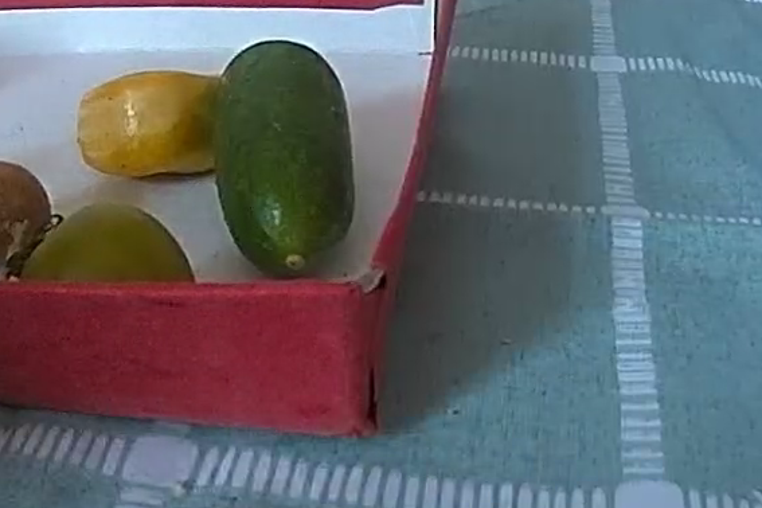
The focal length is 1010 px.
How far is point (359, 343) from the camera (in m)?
0.173
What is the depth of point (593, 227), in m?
0.252
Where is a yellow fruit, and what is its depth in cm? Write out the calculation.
Location: (139, 125)
Edge pixels: (147, 71), (147, 176)
Size in pixels = 176 - 71 = 105 px
Actual size ≈ 2.8 cm
Depth = focal length × actual size / size in pixels = 1010 × 2.8 / 105 = 26.9 cm
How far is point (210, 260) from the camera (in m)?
0.233
